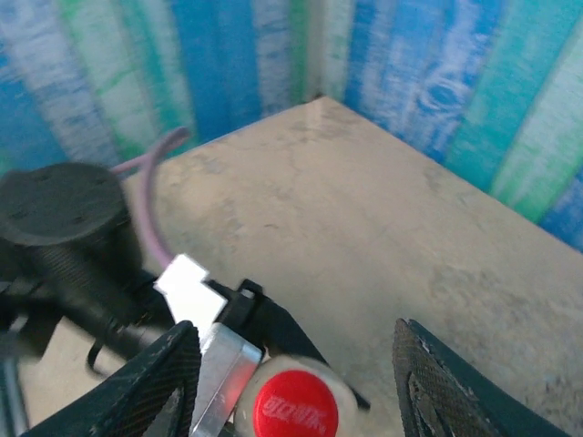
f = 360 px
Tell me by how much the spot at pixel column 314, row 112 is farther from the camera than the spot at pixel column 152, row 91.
141 mm
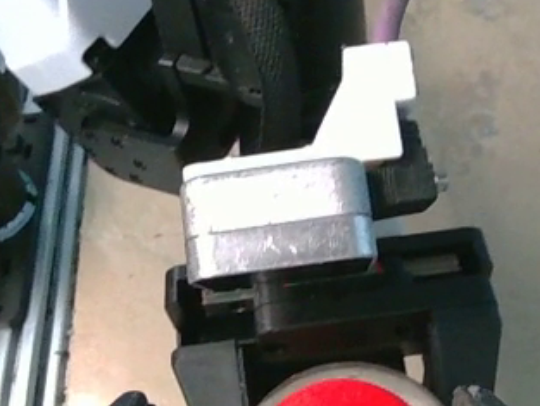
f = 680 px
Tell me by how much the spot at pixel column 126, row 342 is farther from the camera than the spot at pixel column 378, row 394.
366 mm
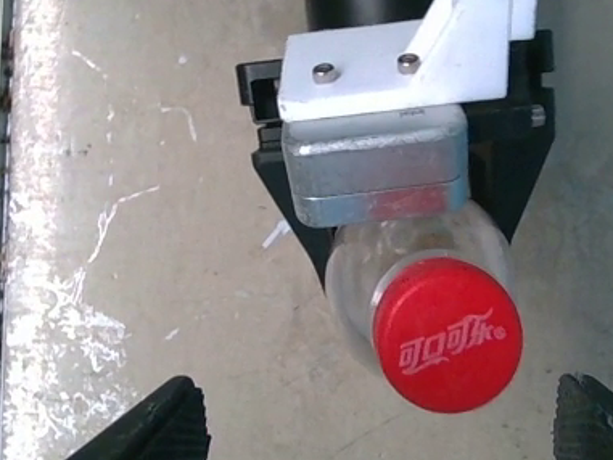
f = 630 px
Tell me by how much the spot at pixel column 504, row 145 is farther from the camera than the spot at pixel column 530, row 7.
75 mm
